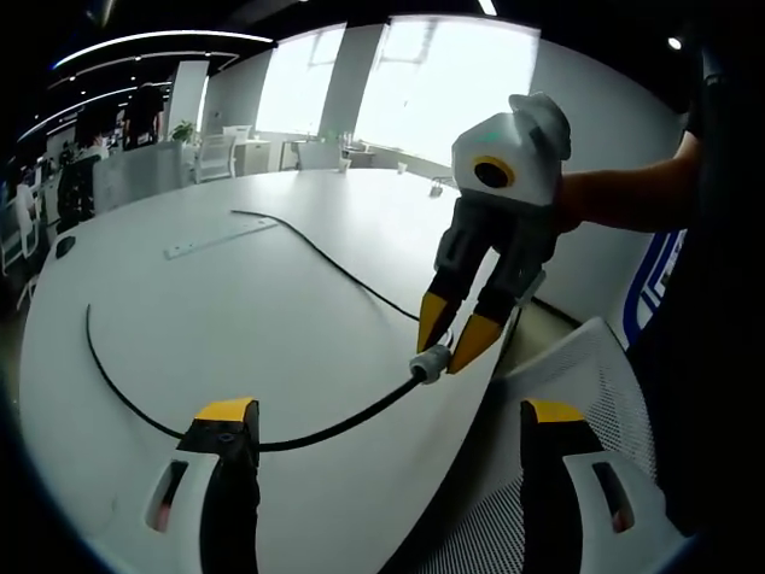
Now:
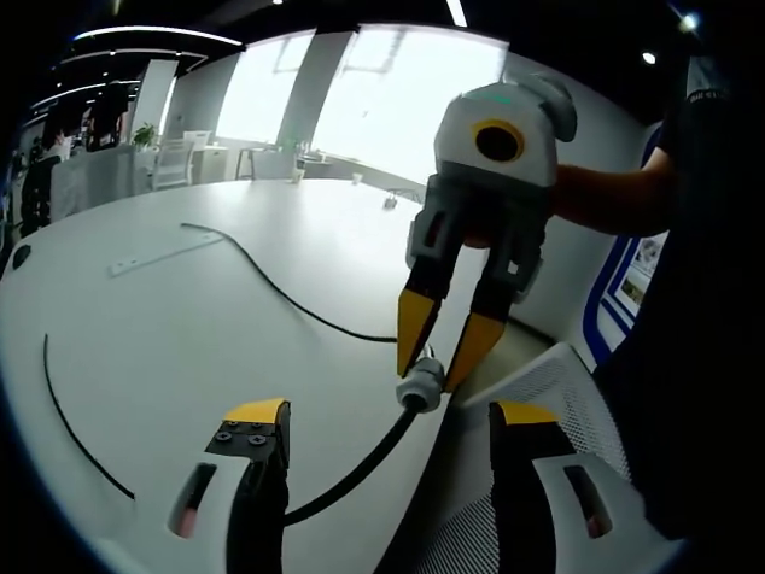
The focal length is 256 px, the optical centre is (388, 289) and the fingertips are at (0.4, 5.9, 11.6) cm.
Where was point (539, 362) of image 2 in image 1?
[577, 336]
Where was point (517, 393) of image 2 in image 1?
[556, 365]
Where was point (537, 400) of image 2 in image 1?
[574, 372]
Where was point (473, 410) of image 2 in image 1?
[515, 381]
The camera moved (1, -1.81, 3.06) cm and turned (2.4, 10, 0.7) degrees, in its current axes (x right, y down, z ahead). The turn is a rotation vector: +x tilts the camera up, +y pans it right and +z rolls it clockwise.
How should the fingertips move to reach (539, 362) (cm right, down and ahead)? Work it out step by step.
Same point in image 1: (577, 336)
Lens distortion: too large to triangulate
Depth ~ 25.8 cm
Right of the camera ~ 18.0 cm
Down from the camera ~ 8.7 cm
From the fingertips = (right, down, depth) - fingertips = (18.0, 8.7, 25.8) - (0.4, 5.9, 11.6) = (17.6, 2.8, 14.2) cm
Between the fingers? no
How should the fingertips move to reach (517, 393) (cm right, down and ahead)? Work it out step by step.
Same point in image 1: (556, 365)
Lens distortion: too large to triangulate
Depth ~ 26.4 cm
Right of the camera ~ 15.6 cm
Down from the camera ~ 12.6 cm
From the fingertips = (right, down, depth) - fingertips = (15.6, 12.6, 26.4) - (0.4, 5.9, 11.6) = (15.2, 6.7, 14.8) cm
Between the fingers? no
